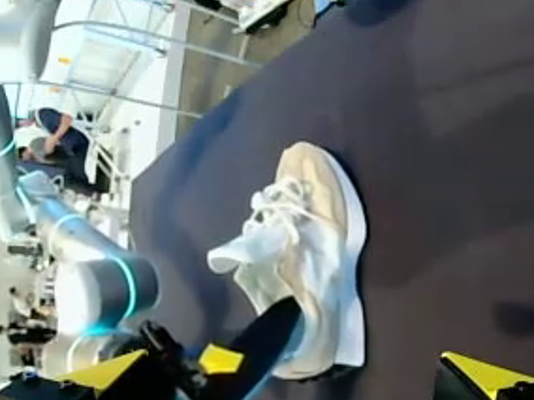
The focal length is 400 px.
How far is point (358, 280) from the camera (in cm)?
46.0
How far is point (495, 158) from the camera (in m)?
0.345
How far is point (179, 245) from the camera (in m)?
0.872
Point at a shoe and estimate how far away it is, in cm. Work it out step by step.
Position in the image: (318, 246)
Edges: (207, 261), (358, 261)
Apparent size = 358 − 207 = 151 px
Physical size ≈ 16.8 cm
Distance from the camera = focal length × physical size ÷ apparent size = 400 × 16.8 ÷ 151 = 44.5 cm
